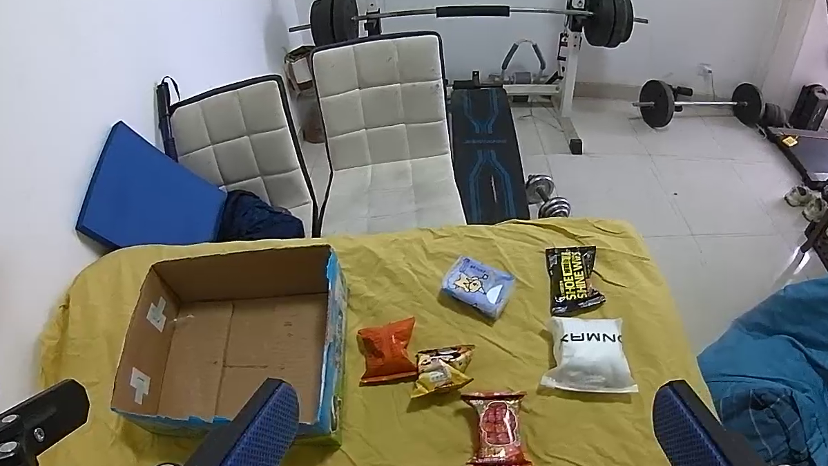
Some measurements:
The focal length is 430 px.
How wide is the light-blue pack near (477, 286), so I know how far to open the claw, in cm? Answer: 9.8 centimeters.
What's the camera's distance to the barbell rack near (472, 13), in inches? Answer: 66.8 inches.
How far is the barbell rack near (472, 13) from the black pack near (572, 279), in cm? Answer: 156.7 centimeters.
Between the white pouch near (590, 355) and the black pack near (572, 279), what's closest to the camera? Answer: The white pouch.
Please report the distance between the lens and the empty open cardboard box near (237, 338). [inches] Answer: 22.5 inches.
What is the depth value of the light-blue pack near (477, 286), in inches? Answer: 24.4 inches.
